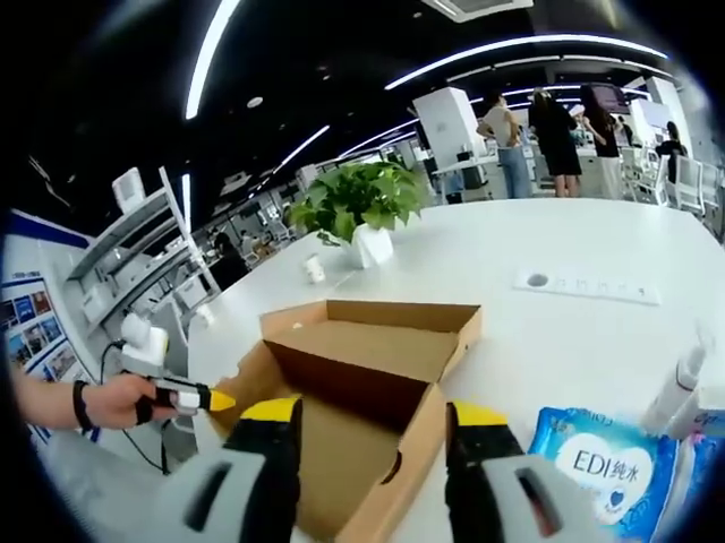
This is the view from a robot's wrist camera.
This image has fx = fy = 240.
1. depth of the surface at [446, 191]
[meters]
about 3.790 meters
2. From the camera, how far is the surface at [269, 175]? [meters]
about 5.300 meters
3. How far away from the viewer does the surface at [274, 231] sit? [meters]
about 5.571 meters
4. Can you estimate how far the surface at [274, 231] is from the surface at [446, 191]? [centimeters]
about 419.5 centimeters
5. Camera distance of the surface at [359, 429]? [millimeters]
about 246 millimeters
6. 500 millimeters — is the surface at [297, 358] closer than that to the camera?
yes
